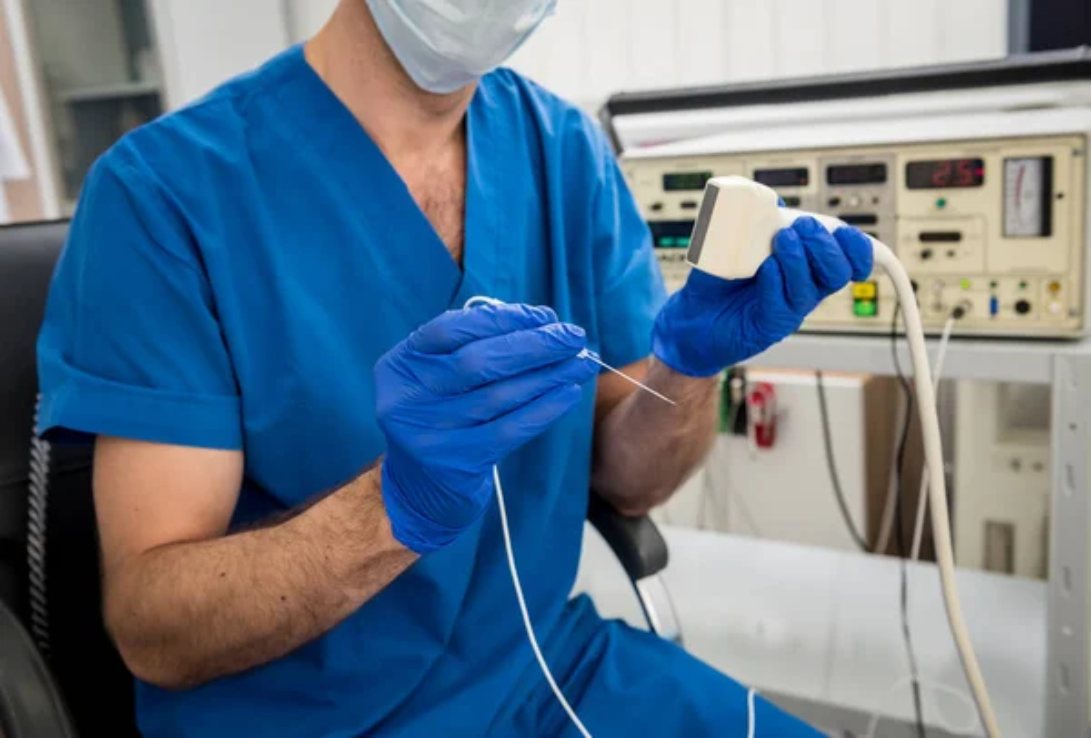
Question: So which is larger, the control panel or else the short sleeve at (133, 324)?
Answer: control panel

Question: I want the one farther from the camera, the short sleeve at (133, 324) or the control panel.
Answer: control panel

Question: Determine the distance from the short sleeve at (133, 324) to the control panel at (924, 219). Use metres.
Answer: 0.823

